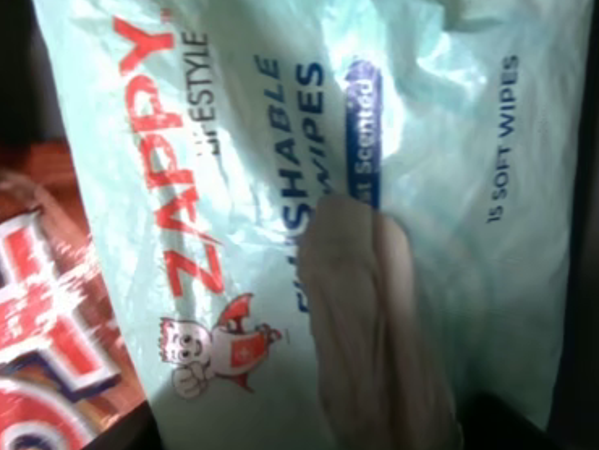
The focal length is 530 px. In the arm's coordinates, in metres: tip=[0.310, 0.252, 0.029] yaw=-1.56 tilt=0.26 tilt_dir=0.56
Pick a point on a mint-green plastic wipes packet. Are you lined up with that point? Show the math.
Mint-green plastic wipes packet: pixel (285, 75)
Going straight down, the gripper lands at: (314, 424)
Error right in the picture ≈ -0.001 m
Error up in the picture ≈ 0.060 m
Picture right, in the arm's axes = (cos(yaw), sin(yaw)) = (cos(-1.56), sin(-1.56)) = (0.011, -1.000)
Picture up, in the arm's axes = (-sin(yaw), cos(yaw)) = (1.000, 0.011)
Move = error right * picture right + error up * picture up = -0.001 * (0.011, -1.000) + 0.060 * (1.000, 0.011) = (0.060, 0.002) m
Target = tip + move = (0.310, 0.252) + (0.060, 0.002) = (0.370, 0.254) m
Distance to move = sqrt(0.060^2 + 0.002^2) = 0.060 m
Lined up (within 0.02 m)? 0.060 >= 0.02, so no
